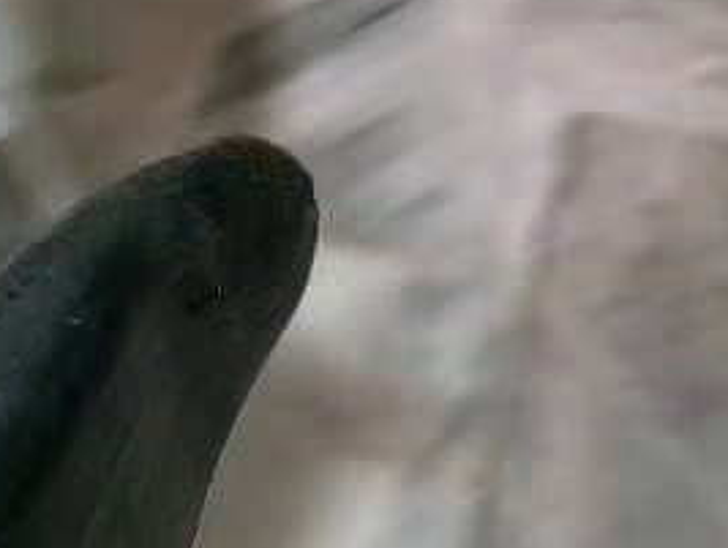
Of the spot at (53, 263) and the spot at (508, 254), the one nearer the lens is the spot at (53, 263).
From the viewpoint of this photo, the spot at (342, 475) is 89.5 cm away.
The z-distance from the camera to the spot at (573, 252) is 101.3 cm.
Of the spot at (94, 303) and the spot at (500, 96), the one in front from the camera's view is the spot at (94, 303).
